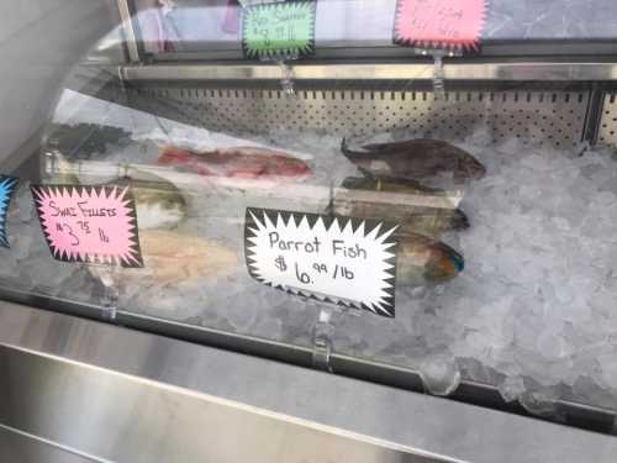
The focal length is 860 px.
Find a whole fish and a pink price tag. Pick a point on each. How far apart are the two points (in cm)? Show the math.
Whole fish: at (236, 162), depth ~ 166.1 cm
Pink price tag: at (89, 224), depth ~ 144.0 cm
Gap across the image ~ 25.8 cm
Depth gap = 166.1 - 144.0 = 22.1 cm
Total distance = sqrt(gap across the image**2 + depth gap**2) = sqrt(25.8**2 + 22.1**2) = 34.0 cm
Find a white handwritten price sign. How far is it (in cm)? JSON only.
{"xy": [323, 257], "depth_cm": 130.2}
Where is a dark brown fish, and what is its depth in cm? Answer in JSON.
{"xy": [415, 159], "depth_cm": 166.7}
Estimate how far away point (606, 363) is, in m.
1.274
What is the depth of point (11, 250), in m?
1.631
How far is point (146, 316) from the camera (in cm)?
147.1
